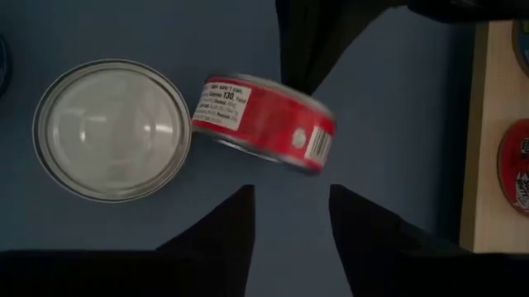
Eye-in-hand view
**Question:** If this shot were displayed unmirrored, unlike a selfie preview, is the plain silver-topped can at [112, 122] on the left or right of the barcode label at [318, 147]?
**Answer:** Left

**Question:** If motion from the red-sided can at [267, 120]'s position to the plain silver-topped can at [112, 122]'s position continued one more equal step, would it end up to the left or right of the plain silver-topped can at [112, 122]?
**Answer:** Left

